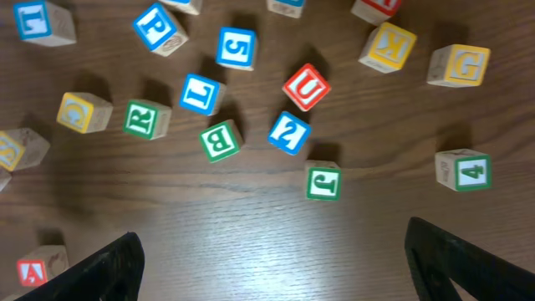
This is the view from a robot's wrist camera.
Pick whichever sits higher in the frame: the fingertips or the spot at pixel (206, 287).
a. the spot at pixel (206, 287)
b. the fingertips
b

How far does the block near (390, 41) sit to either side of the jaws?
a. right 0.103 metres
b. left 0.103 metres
a

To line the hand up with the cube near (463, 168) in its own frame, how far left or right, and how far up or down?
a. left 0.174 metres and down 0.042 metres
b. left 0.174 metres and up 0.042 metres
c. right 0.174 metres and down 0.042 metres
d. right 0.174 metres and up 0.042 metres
c

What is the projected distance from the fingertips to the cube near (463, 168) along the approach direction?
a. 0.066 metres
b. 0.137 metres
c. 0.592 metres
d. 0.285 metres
b

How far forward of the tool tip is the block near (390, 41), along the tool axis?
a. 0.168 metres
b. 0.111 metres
a

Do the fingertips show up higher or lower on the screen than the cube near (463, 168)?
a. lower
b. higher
a

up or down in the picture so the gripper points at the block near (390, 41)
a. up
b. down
a

